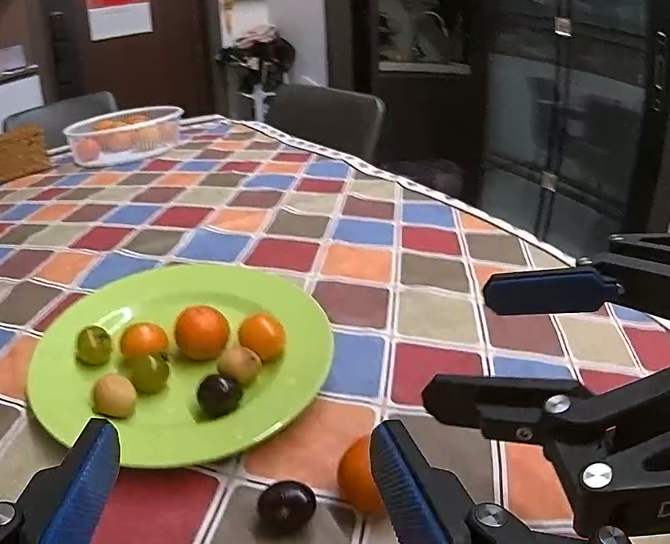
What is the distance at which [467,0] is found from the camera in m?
2.761

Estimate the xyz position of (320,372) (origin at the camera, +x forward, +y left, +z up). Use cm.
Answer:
(27.4, 0.8, -6.2)

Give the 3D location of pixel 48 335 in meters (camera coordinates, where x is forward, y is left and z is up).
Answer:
(0.288, 0.214, -0.046)

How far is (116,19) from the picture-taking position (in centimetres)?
189.6

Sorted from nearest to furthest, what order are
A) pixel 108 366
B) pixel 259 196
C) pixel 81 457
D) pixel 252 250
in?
pixel 81 457 → pixel 108 366 → pixel 252 250 → pixel 259 196

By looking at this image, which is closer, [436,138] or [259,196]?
[259,196]

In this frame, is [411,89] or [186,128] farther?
[411,89]

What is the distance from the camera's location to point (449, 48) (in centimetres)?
286.5

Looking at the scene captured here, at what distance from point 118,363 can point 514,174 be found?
1.444m

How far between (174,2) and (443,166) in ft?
5.724

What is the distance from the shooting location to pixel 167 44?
2.124 meters

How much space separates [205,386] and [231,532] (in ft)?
0.292

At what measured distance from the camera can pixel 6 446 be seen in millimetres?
216

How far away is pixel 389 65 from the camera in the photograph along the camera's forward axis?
213.5 centimetres

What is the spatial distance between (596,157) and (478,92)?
18.75 inches

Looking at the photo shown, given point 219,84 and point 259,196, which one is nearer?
point 259,196

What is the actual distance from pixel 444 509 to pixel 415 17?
3.158 metres

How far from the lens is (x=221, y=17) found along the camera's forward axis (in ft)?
6.796

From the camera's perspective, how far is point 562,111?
121.0 cm

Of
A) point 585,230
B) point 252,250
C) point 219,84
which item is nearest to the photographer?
point 252,250

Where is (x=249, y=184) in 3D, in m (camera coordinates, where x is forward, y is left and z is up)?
(0.651, 0.123, 0.131)

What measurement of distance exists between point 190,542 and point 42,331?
0.804 ft

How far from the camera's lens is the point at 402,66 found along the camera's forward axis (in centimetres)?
218.5
